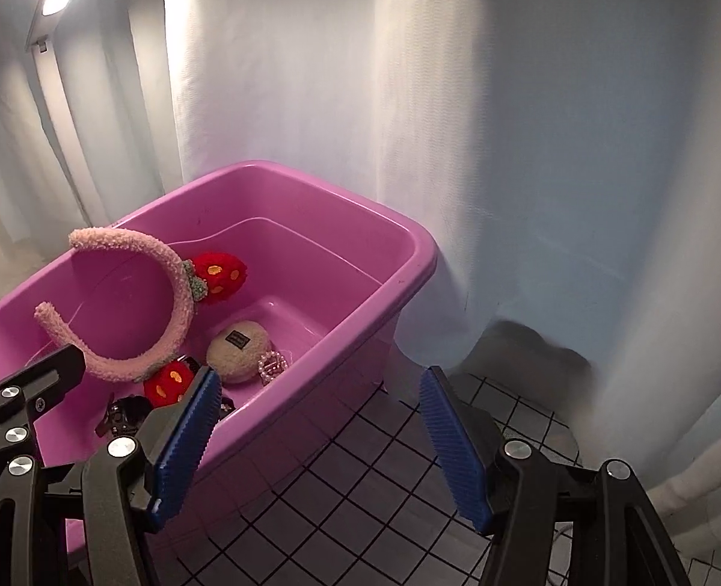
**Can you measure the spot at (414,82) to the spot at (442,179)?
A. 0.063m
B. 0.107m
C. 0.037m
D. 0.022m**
A

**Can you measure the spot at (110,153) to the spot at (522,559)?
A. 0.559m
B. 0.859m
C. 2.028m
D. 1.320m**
A

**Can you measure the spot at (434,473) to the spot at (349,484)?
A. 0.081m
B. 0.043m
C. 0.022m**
A

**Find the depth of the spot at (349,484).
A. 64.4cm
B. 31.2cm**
B

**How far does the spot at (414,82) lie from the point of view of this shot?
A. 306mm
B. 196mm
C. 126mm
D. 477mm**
B

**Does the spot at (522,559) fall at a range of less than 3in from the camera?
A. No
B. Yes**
B

